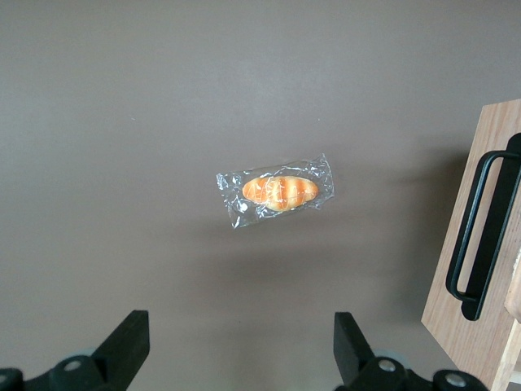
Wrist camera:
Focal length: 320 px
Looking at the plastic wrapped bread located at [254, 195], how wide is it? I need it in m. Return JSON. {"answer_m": 0.086}
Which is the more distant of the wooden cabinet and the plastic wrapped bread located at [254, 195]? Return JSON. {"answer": "plastic wrapped bread"}
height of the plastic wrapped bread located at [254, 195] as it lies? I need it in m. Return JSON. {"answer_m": 0.021}
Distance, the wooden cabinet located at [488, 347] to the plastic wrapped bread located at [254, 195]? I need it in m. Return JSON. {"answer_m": 0.382}
